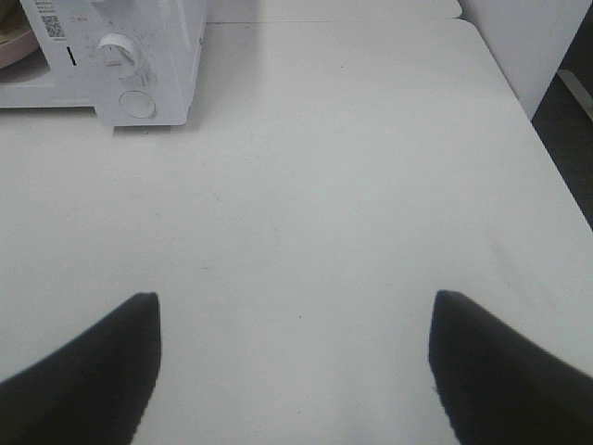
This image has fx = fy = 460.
Question: need distance the point at (48, 298) to the point at (391, 381)
[mm] Roughly is fine.
Answer: Somewhere around 291 millimeters.

Question: Kindly provide the distance between the point at (213, 56) and the point at (9, 250). [mm] Roughly is fine.
Answer: They're about 351 millimeters apart.

Question: Is the point at (391, 381) more remote from the camera than the point at (194, 254)? Return a boolean.
Answer: false

Question: Could you tell me how far apart the point at (83, 367) and the point at (194, 254) really are? [mm] Roughly is fine.
Answer: About 350 millimeters.

Question: I'd like the distance from the camera to the point at (306, 412). [mm] Roughly is fine.
Answer: Roughly 339 millimeters from the viewpoint.

Question: Could you estimate how much farther the point at (213, 56) is from the camera than the point at (48, 298)? [mm] Roughly is fine.
Answer: 233 millimeters.

